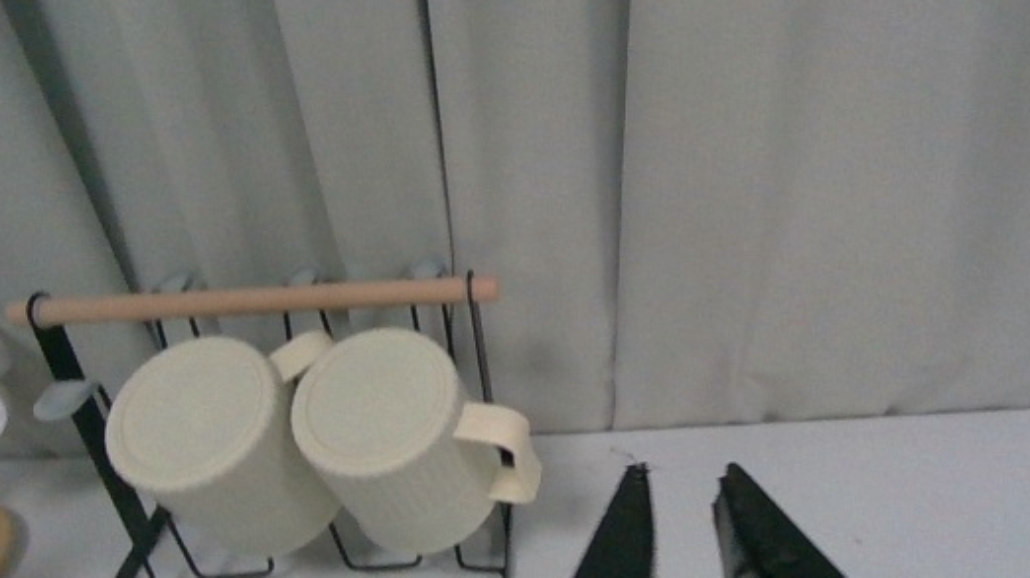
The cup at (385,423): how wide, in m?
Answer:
roughly 0.071 m
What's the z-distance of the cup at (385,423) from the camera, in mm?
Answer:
338 mm.
